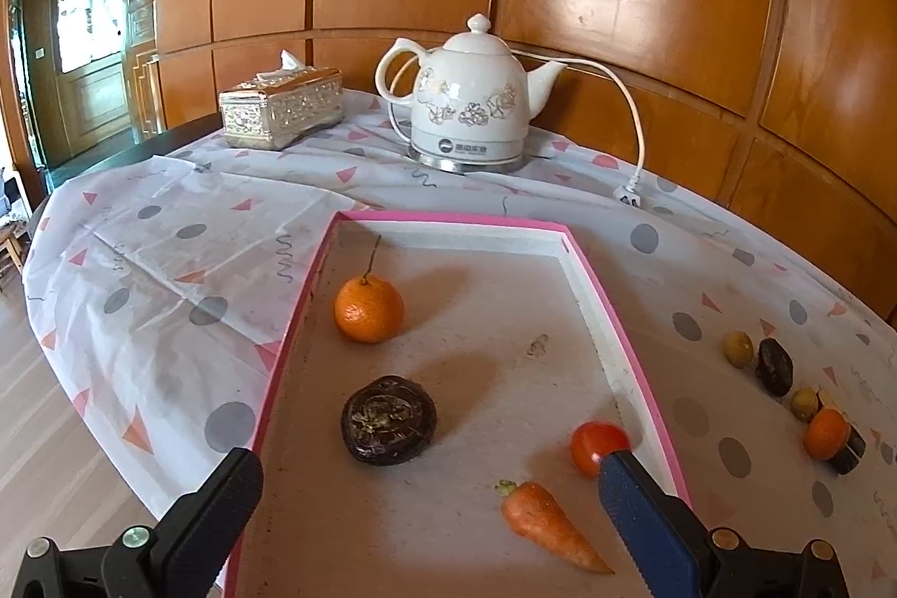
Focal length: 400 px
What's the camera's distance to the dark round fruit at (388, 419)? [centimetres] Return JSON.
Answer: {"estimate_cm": 17.5}
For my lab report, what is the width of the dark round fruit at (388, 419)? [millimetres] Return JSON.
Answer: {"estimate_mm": 45}
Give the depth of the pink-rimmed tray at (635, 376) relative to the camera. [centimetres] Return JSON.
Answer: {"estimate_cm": 20.0}
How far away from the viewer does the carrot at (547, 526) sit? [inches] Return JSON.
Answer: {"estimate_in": 5.8}
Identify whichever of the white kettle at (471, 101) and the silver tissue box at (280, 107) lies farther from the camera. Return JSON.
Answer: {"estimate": "silver tissue box"}
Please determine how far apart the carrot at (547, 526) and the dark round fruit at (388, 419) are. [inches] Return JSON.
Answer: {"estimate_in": 3.3}
